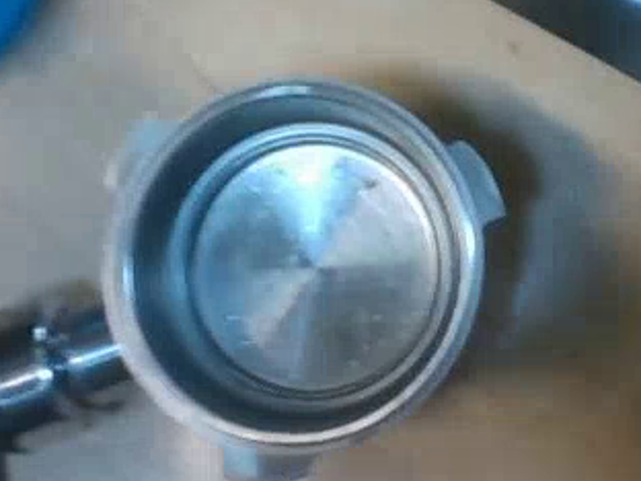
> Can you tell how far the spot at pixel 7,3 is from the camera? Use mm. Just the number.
238
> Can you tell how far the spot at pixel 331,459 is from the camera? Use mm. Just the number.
237
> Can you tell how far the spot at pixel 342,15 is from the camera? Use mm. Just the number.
236
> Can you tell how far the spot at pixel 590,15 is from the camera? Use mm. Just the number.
190
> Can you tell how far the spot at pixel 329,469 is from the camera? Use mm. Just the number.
237
